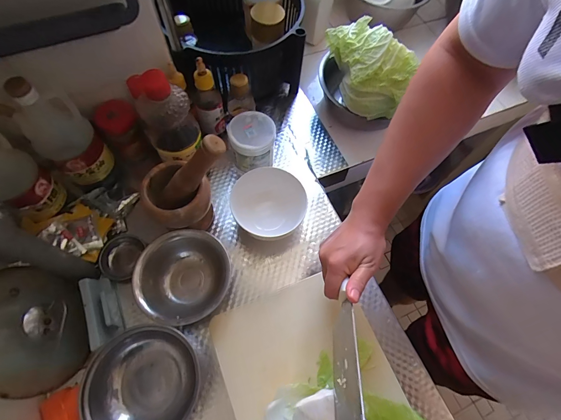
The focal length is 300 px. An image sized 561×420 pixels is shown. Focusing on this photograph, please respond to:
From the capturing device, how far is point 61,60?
0.43 meters

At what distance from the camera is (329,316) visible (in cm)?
49.6

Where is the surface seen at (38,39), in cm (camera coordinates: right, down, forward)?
(-29.7, -21.0, 37.2)

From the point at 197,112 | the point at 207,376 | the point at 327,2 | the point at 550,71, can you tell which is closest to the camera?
the point at 550,71

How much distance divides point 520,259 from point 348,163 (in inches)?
15.01

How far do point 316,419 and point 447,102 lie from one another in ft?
1.30

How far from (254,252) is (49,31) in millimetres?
415

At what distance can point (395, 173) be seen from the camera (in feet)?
1.26

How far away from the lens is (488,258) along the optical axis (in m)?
0.32

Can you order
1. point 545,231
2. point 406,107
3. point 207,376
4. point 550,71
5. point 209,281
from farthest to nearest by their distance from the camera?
point 209,281 → point 207,376 → point 406,107 → point 545,231 → point 550,71

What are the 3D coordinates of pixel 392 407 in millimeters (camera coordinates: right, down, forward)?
(148, 261, 401)

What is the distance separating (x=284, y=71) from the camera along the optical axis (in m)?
0.66

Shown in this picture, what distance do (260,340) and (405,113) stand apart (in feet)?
1.26

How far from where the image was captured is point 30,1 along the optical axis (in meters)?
0.36

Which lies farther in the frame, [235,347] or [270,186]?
[270,186]

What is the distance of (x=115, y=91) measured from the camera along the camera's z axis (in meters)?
0.54

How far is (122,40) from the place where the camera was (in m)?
0.41

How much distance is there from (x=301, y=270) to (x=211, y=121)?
32.7cm

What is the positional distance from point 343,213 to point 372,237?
722mm

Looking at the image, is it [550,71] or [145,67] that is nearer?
[550,71]

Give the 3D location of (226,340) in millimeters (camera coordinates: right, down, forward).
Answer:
(-84, 201, 467)

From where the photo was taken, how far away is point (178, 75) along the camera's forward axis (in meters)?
0.52

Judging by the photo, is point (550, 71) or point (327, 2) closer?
point (550, 71)
